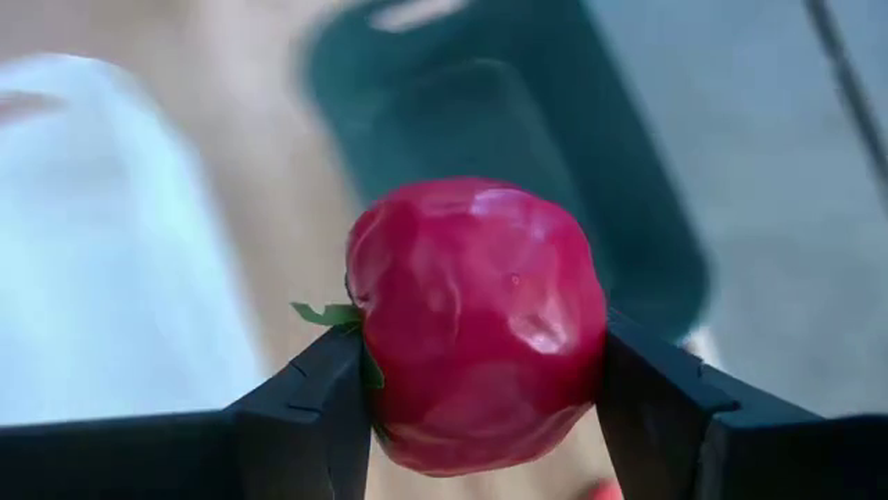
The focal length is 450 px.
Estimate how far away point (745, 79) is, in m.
0.433
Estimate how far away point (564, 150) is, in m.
0.266
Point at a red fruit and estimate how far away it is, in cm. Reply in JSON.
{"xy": [476, 289], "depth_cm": 7.9}
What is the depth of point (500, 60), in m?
0.270
